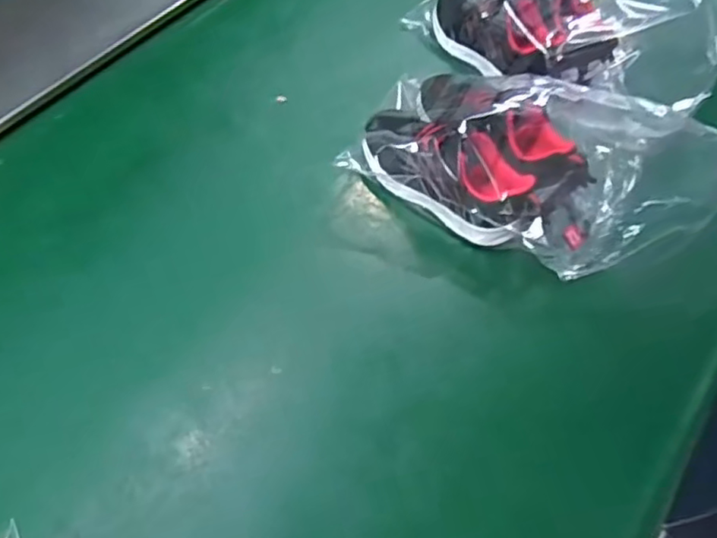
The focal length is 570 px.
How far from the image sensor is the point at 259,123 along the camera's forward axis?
0.721 metres

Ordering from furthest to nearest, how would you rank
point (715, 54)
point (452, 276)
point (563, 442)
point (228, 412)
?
point (715, 54), point (452, 276), point (563, 442), point (228, 412)

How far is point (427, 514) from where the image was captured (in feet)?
1.577

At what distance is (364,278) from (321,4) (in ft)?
1.621

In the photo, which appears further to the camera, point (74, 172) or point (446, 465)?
point (74, 172)

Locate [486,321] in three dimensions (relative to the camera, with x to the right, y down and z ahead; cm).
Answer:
(12.4, 5.4, 60.6)

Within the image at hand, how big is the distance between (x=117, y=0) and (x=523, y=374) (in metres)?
0.738

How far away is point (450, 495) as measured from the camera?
1.625ft

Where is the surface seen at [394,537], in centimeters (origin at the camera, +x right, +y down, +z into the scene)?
(2.9, 22.2, 46.8)

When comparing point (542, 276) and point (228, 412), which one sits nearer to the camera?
point (228, 412)

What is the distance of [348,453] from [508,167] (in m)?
0.338

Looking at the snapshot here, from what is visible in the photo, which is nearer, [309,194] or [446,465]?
[446,465]

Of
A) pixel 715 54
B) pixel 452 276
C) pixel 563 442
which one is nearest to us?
pixel 563 442

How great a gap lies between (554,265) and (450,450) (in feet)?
0.748

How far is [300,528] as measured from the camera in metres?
0.465

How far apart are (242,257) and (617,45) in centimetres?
53.0

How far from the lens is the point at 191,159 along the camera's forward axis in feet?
2.215

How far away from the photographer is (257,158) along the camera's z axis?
687 millimetres

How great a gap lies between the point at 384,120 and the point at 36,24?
49.5cm

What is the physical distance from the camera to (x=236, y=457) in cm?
47.9

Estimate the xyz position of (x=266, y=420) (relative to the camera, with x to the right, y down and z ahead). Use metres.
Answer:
(-0.084, 0.138, 0.503)

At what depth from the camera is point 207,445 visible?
1.563 feet

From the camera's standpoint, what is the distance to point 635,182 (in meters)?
0.703
